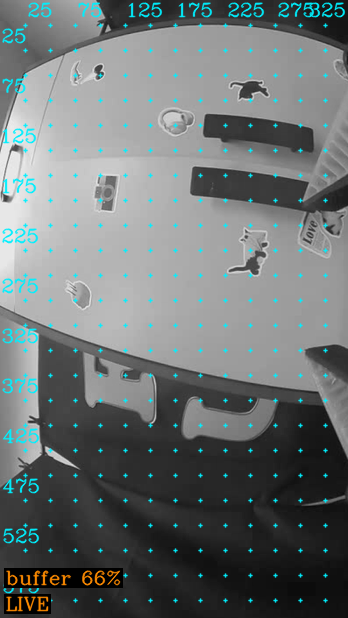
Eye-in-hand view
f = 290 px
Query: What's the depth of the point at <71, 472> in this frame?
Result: The depth is 90 cm.
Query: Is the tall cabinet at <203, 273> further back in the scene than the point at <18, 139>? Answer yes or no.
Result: No.
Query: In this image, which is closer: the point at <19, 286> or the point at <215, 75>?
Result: The point at <215, 75>, by the look of it.
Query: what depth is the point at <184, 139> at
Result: It's 31 cm away.
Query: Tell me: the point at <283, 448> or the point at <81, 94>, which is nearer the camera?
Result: The point at <81, 94>.
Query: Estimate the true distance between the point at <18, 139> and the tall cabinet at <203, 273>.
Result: Estimated: 52 cm.
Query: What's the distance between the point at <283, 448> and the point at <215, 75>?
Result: ~95 cm
